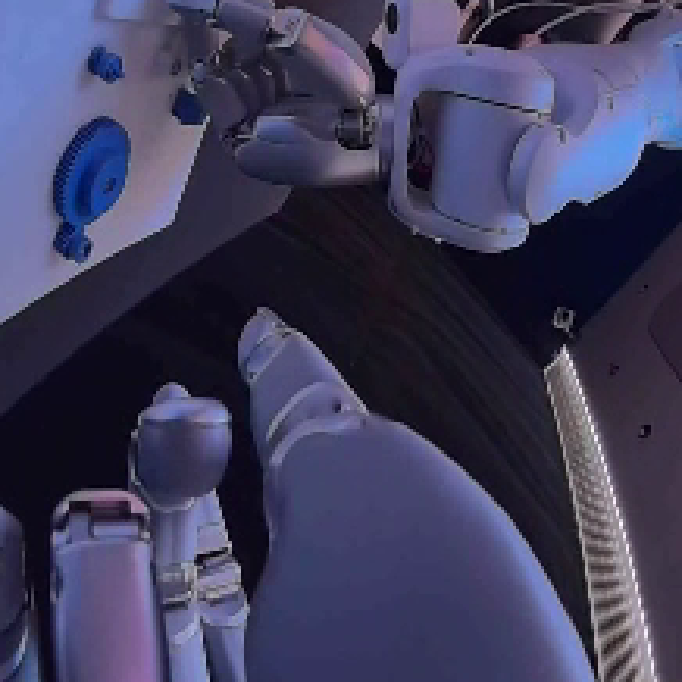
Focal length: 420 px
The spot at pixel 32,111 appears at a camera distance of 175 millimeters.
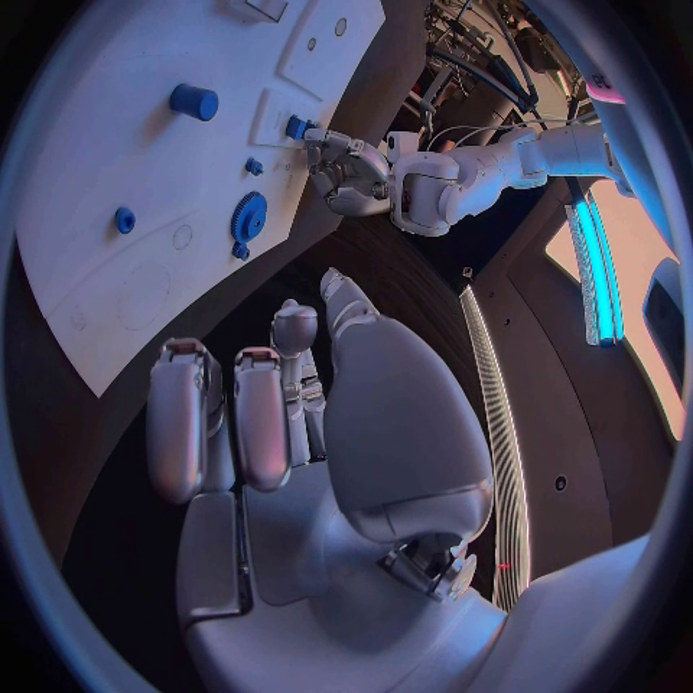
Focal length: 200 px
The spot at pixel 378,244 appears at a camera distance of 1673 millimeters.
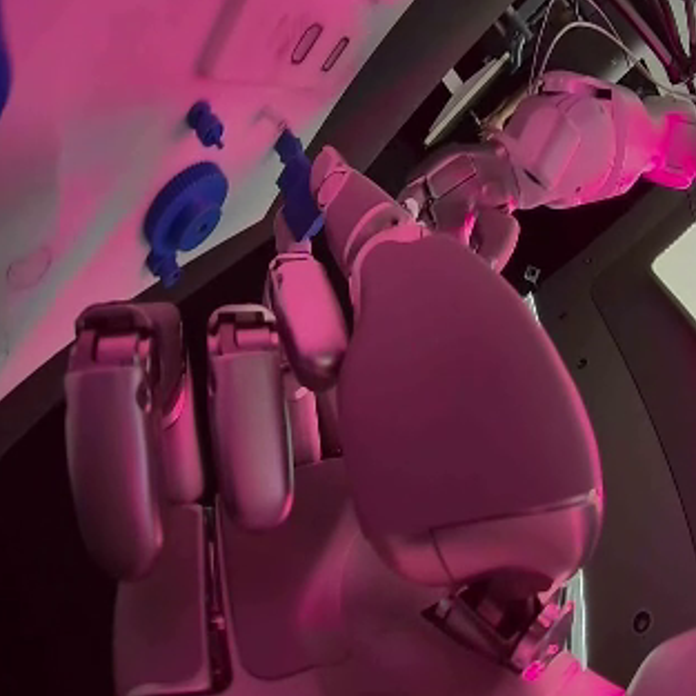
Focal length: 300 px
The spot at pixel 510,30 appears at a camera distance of 871 millimeters.
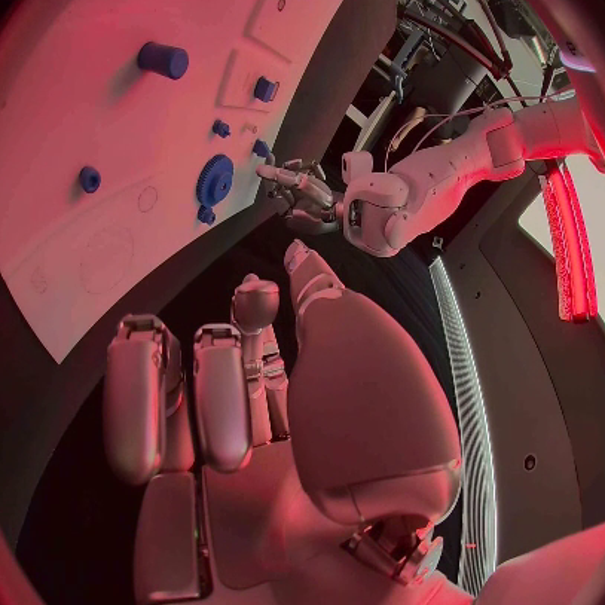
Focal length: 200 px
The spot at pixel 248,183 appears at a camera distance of 342 millimeters.
